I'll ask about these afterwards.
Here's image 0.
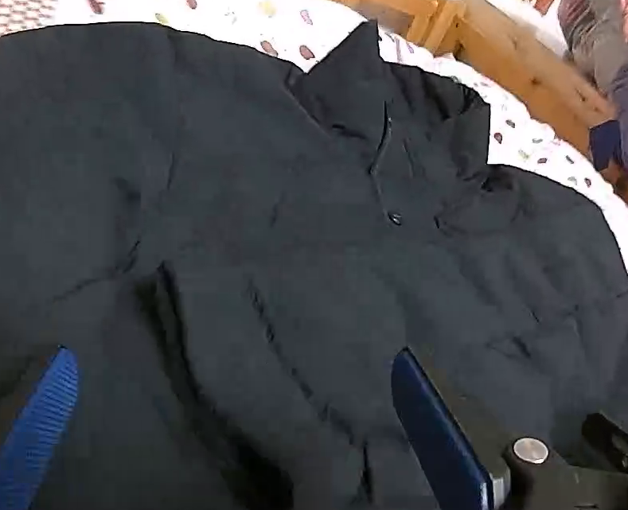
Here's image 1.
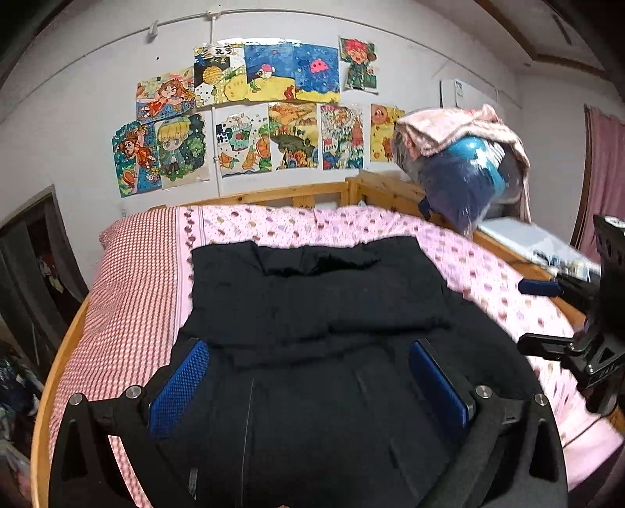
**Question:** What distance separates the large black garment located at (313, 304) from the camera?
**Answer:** ~13.3 inches.

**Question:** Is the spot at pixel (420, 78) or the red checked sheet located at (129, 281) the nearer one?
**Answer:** The red checked sheet located at (129, 281).

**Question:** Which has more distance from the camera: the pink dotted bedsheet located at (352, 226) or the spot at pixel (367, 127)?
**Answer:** The spot at pixel (367, 127).

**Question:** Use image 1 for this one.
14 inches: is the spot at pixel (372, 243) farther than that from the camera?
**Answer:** Yes.

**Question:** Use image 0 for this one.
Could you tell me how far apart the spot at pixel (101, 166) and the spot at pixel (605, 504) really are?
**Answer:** ~9.1 inches.

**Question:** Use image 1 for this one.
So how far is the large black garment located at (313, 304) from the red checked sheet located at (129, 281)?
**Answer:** ~13.8 inches.

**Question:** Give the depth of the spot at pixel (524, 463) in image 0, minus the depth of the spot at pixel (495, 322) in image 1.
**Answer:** -9.6 inches.

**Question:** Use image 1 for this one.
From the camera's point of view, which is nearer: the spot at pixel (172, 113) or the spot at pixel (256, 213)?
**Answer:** The spot at pixel (256, 213).

